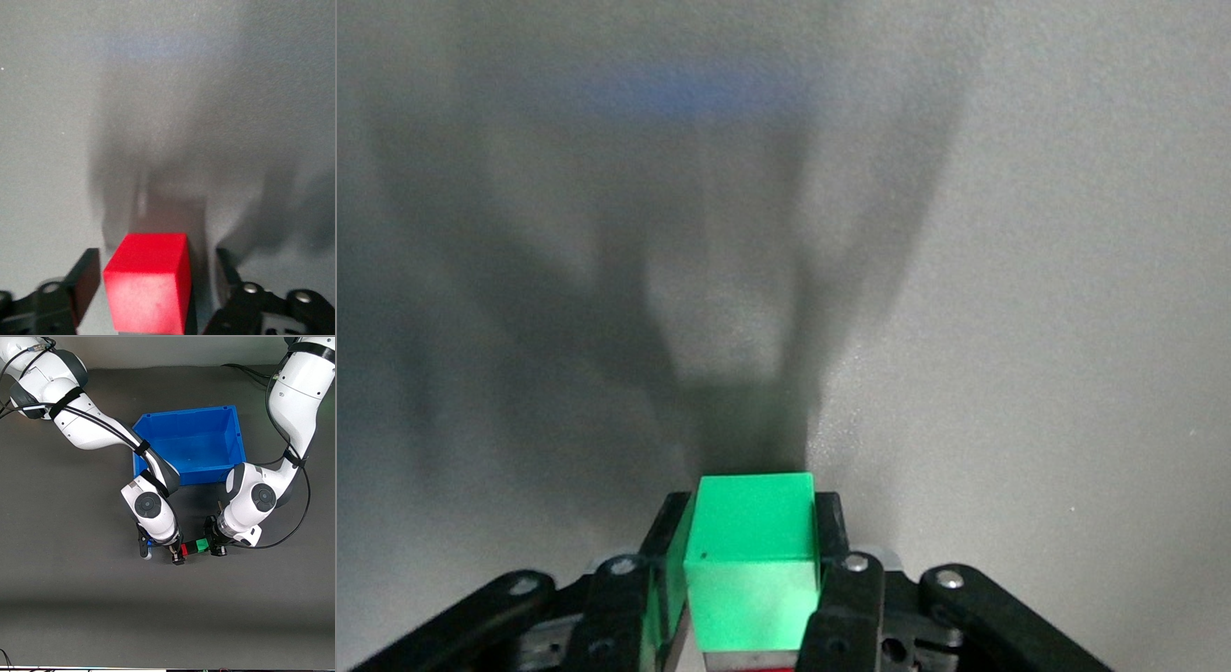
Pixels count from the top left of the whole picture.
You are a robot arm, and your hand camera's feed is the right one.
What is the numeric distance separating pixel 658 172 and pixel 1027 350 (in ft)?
0.41

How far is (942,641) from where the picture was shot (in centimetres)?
10.4

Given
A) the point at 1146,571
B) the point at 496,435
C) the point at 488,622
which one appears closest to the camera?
the point at 488,622

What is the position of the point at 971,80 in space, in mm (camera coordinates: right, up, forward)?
(46, 65, 134)

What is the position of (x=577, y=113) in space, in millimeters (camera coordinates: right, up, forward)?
(-53, 57, 135)

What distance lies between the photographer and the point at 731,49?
12.9 cm

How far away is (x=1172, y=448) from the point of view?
19.4 centimetres

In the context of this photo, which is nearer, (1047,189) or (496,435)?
(1047,189)

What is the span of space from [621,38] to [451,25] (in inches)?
1.53

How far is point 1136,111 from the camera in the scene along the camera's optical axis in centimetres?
13.9

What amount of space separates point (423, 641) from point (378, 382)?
10.8 centimetres

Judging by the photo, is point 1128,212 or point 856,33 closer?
point 856,33

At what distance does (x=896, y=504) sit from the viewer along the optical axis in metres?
0.20

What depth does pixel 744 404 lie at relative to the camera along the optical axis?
17.8cm

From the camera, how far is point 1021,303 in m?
0.16

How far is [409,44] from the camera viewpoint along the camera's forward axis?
126mm

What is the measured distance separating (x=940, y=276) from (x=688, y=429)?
9.5 cm
